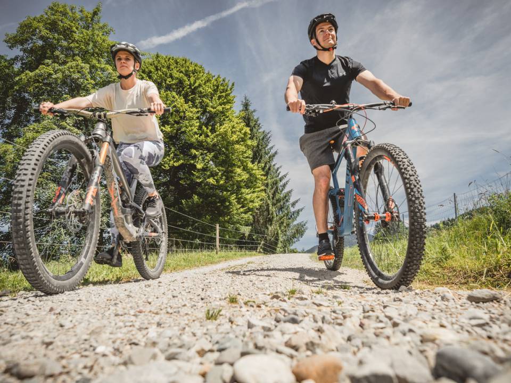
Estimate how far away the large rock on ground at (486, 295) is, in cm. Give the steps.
Endpoints: (466, 296), (501, 295)
Physical span ~ 19.9 cm
Span in pixels = sqrt((501 - 466)**2 + (296 - 295)**2) = 35 px
Focal length ~ 270 px
Distance = focal length * physical span / span in pixels = 270 * 19.9 / 35 = 153.5 cm
